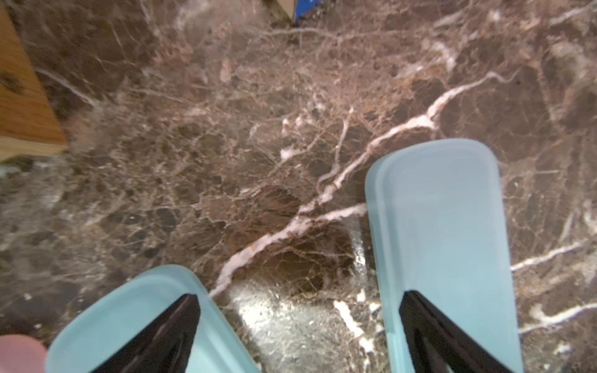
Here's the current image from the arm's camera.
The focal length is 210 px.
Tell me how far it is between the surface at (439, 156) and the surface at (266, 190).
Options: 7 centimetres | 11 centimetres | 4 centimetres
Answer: 11 centimetres
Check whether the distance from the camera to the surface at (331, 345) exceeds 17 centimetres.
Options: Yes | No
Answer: No
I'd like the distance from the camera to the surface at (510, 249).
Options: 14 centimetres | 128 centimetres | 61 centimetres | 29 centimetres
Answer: 14 centimetres
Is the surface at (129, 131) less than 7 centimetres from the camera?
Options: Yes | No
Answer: No
